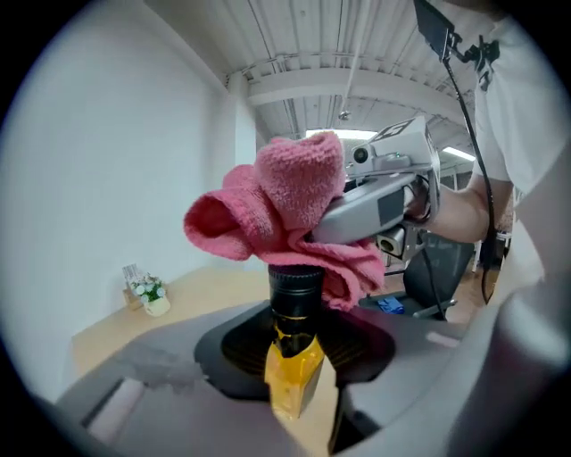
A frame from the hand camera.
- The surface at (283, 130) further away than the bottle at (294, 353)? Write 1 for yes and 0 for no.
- 1
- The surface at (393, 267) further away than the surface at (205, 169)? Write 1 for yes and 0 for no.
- 1
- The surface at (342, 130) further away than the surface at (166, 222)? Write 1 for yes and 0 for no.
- 1
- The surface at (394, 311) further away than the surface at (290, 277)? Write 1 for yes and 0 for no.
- 1
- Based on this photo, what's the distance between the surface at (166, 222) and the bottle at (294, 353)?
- 104.0cm
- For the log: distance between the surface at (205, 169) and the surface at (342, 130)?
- 190.9cm
